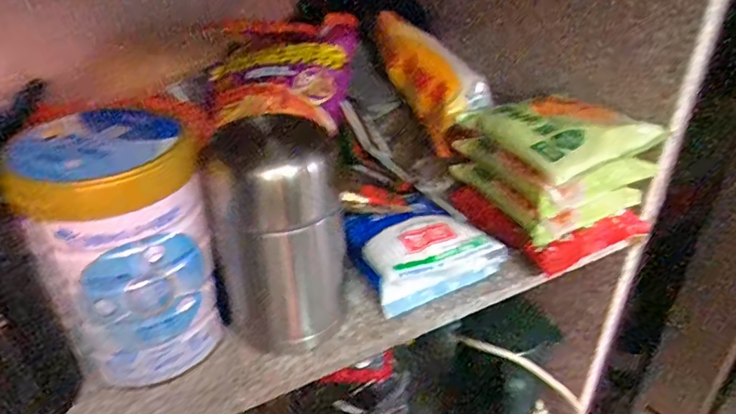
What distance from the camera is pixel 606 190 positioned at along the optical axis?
540mm

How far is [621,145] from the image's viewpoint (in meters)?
0.530

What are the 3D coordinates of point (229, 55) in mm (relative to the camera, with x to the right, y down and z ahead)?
(-169, -185, 684)

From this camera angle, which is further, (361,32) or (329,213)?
(361,32)

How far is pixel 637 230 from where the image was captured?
601 millimetres

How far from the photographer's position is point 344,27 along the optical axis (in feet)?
2.374

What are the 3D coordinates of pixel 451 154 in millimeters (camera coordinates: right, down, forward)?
(96, -61, 644)

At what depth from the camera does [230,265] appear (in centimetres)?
45.1

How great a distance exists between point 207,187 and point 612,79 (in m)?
0.436

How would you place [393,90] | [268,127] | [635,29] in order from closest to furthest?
[268,127] < [635,29] < [393,90]

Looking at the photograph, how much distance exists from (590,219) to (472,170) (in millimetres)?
133

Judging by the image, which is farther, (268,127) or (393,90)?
(393,90)

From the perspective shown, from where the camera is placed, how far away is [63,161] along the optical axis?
0.368m

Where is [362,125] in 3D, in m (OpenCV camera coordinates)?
(-0.007, -0.095, 0.657)

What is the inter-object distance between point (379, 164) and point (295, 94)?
5.43 inches

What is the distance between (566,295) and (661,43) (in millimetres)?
337

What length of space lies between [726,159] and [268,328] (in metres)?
0.424

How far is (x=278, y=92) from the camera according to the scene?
0.670 meters

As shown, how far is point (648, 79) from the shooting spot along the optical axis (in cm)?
55.1

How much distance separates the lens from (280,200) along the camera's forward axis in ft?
1.376

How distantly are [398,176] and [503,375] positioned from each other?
317mm

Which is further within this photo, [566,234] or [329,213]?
[566,234]

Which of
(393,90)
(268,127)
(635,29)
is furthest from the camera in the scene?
(393,90)
